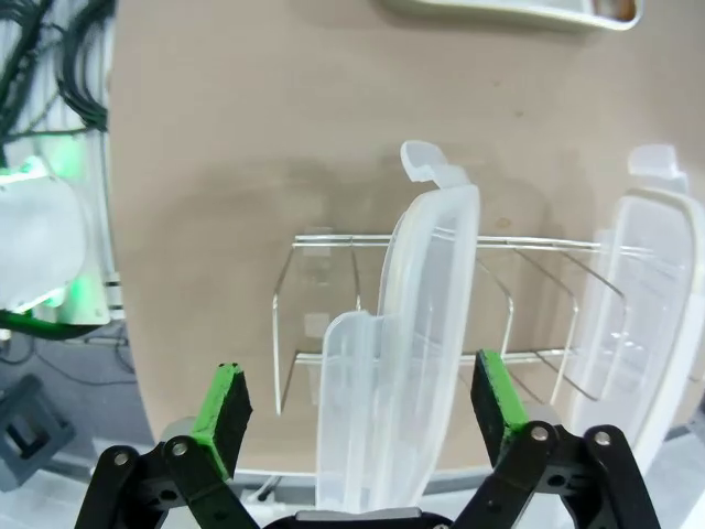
Q: Pixel x=72, y=486 is further than pixel x=545, y=142 by how much?
a: 729 mm
b: 1034 mm
c: 1466 mm
d: 2079 mm
A: b
Q: Between pixel x=72, y=486 and pixel x=545, y=142, how far is it?
a: 1159 mm
b: 2019 mm
c: 3517 mm
A: b
Q: Can you tell how far pixel x=381, y=445 is from the camera?
a: 130 mm
b: 78 mm
c: 47 mm
A: a
Q: Find the distance between pixel x=403, y=198 and the camera.
a: 373 mm
b: 265 mm
A: b
Q: Say how far pixel x=403, y=198 is from pixel x=238, y=213.
a: 112 mm
b: 166 mm
A: a
Q: Depth of pixel x=180, y=247 from the viewer?
a: 270 mm
b: 69 mm
c: 137 mm
A: a
